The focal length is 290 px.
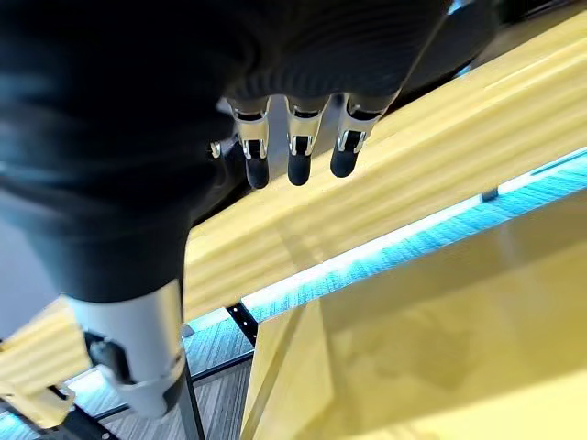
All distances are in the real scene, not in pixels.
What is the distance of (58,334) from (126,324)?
0.209m

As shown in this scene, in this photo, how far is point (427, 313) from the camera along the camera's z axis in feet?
1.609

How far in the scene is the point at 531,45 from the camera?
0.154m

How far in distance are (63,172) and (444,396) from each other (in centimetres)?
46.2

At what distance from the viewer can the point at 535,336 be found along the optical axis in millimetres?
372

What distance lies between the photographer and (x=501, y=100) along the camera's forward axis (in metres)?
0.132

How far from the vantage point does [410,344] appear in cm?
45.8

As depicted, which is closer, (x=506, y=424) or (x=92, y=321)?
(x=92, y=321)

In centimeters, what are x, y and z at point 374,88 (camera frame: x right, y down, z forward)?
(2.7, -4.1, 8.2)

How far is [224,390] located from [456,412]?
0.666 m

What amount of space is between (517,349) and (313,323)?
1.124ft

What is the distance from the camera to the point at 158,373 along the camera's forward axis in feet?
0.271

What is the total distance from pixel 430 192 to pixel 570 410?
1.088 ft

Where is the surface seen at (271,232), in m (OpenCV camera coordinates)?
(-0.005, -0.001, 0.174)

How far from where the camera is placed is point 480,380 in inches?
14.37

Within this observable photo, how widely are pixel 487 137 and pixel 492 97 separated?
1.8 centimetres

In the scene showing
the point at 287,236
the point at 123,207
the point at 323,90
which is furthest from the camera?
the point at 287,236

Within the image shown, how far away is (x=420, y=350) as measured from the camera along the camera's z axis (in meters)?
0.440

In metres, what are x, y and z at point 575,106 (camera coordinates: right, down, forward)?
(0.137, -0.060, 0.131)

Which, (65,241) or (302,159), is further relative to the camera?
(302,159)

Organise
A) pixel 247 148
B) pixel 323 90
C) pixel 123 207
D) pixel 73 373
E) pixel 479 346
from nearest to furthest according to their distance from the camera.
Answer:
1. pixel 123 207
2. pixel 323 90
3. pixel 247 148
4. pixel 73 373
5. pixel 479 346

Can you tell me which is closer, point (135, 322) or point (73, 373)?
point (135, 322)

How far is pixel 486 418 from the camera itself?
32.8 cm
